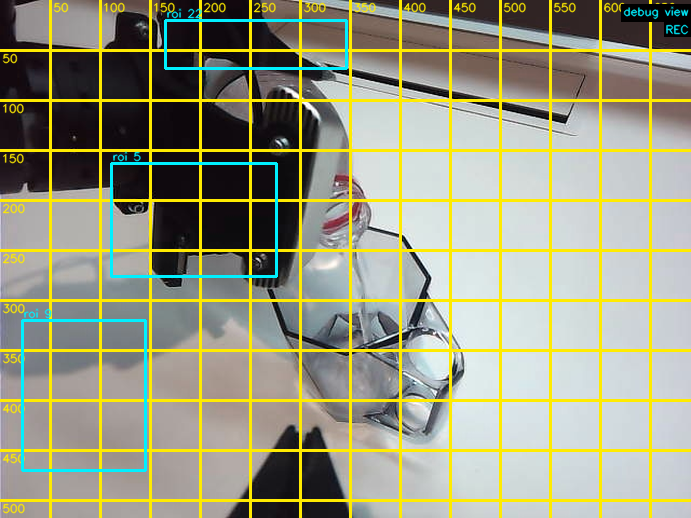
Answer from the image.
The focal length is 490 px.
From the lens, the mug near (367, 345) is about 21.7 cm away.
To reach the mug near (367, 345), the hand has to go right.
